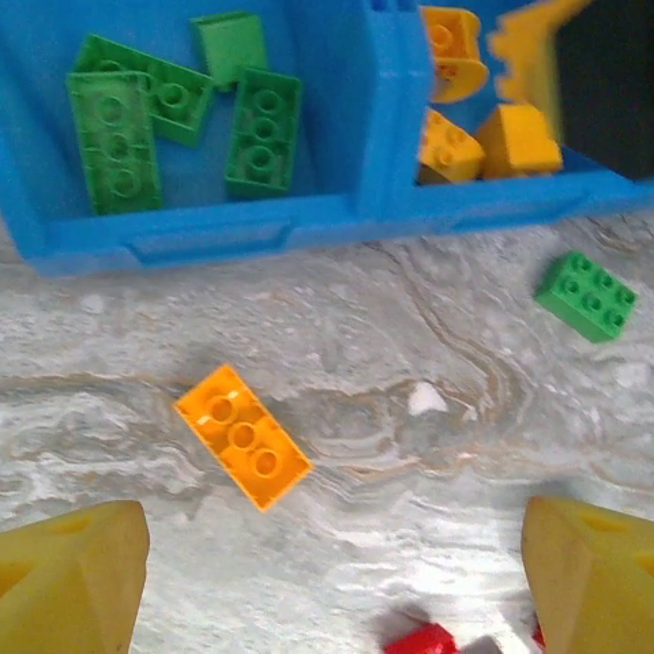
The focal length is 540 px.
**Question:** vertical offset, wrist-cam image, gripper line to the green brick at pixel [259, 166]
In cm, please. Tell me briefly.
**Answer:** 2.8 centimetres up in the tool frame.

**Question:** Gripper-to-blue bin at pixel [360, 53] alignment offset, please. In cm, please. Tell me briefly.
**Answer:** You'd go 1.0 centimetres to the right and 7.9 centimetres up.

**Question:** Does the green brick at pixel [259, 166] lie on the left-hand or right-hand side of the gripper? Tell me briefly.
**Answer:** Confirmed: left.

**Question:** Left/right offset of the green lego at pixel [578, 292] with respect to the end effector in cm? Tell me briefly.
**Answer:** Approximately 13.9 centimetres to the right.

**Question:** Does the orange-yellow lego at pixel [224, 412] lie closer than 30 centimetres to the tips of the claw? True or false?
**Answer:** True.

**Question:** How much reach is still needed along the approach axis to get level with the green brick at pixel [259, 166] in cm? Tell me briefly.
**Answer:** Approximately 21.7 centimetres.

